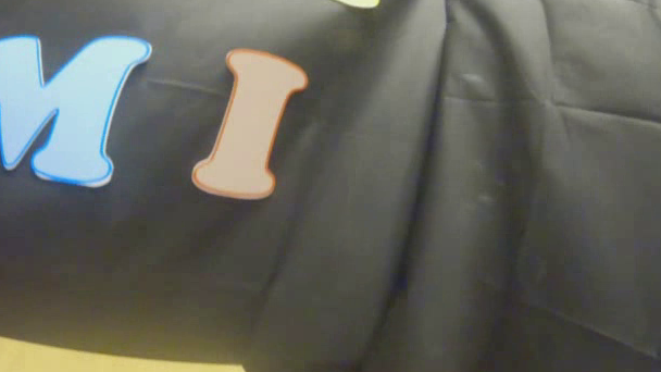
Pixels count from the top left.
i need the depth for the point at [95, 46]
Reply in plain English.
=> The distance from the camera to the point at [95, 46] is 50.9 centimeters.
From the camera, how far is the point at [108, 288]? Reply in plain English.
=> The camera depth at the point at [108, 288] is 54.0 centimeters.
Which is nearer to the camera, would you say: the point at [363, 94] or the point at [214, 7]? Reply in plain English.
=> Between the point at [363, 94] and the point at [214, 7], the one more in the foreground is the point at [214, 7].
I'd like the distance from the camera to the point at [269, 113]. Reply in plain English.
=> From the viewpoint of this photo, the point at [269, 113] is 70.6 centimeters away.
